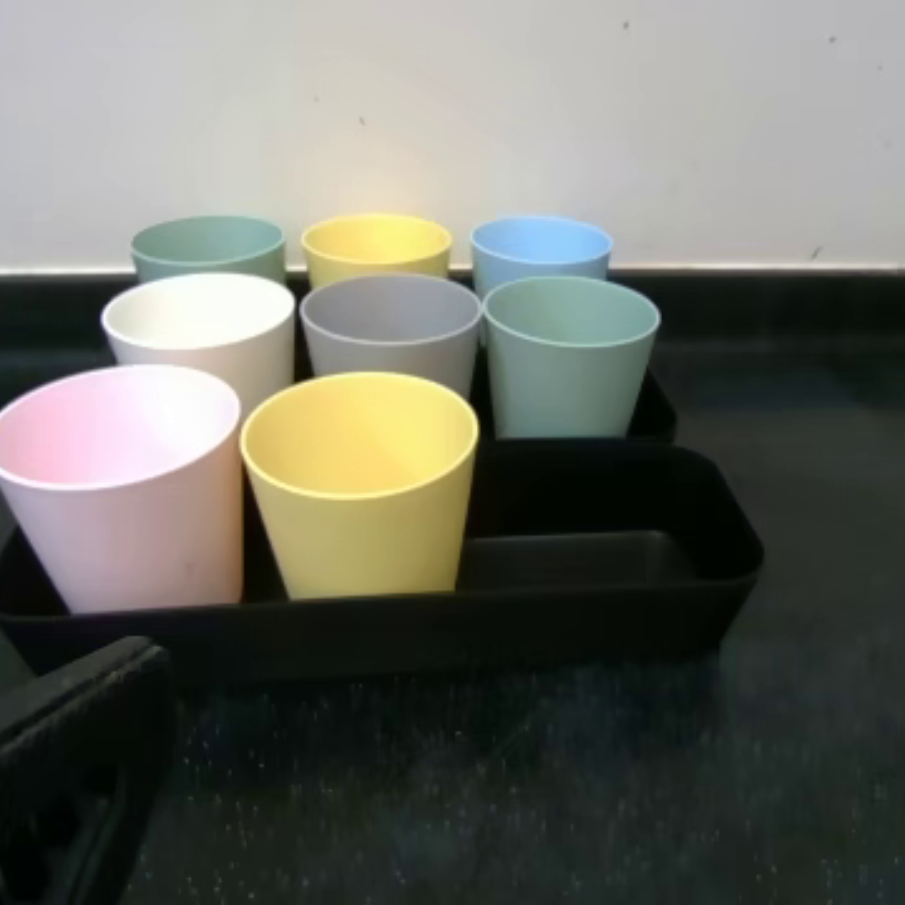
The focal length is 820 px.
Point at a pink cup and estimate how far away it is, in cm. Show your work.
Position in the image: (114, 448)
Edge pixels: (106, 370), (123, 608)
Apparent span = sqrt((123 - 106)^2 + (608 - 370)^2) = 239 px
Real span: about 8.1 cm
Distance = focal length * real span / apparent span = 820 * 8.1 / 239 = 27.8 cm
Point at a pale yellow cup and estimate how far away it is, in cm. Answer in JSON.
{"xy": [360, 441], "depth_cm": 29.5}
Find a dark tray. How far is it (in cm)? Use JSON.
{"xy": [612, 549], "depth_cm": 34.6}
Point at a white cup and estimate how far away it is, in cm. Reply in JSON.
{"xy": [230, 302], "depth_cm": 35.5}
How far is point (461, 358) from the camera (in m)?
0.329
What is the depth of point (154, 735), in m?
0.101
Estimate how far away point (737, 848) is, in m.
0.237
